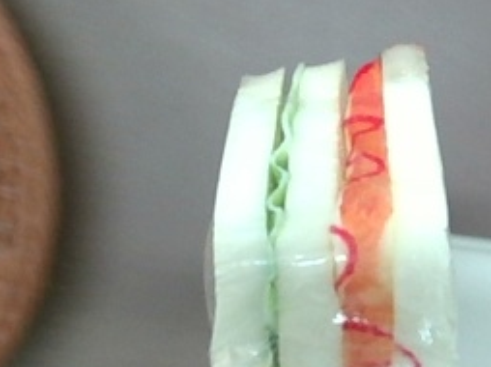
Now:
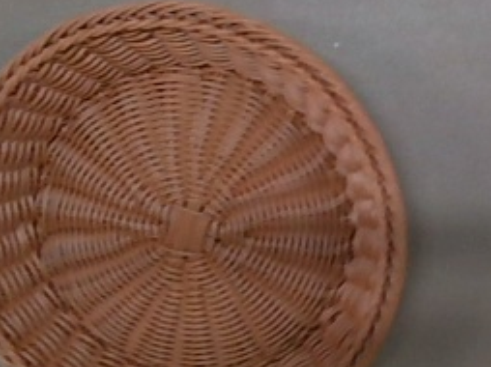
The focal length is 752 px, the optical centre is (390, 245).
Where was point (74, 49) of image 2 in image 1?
out of view
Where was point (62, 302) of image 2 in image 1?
out of view
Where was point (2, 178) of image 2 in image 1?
out of view
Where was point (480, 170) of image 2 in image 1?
[201, 159]
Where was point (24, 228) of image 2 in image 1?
out of view
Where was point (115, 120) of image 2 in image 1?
out of view
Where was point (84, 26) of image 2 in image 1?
out of view
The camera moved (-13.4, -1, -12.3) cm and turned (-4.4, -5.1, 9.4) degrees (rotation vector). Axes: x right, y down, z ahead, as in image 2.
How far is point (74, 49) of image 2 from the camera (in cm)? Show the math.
In image 1: out of view, so can't triangulate
Estimated depth: about 45.5 cm
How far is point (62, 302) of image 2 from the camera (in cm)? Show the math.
In image 1: out of view, so can't triangulate
Estimated depth: about 52.7 cm
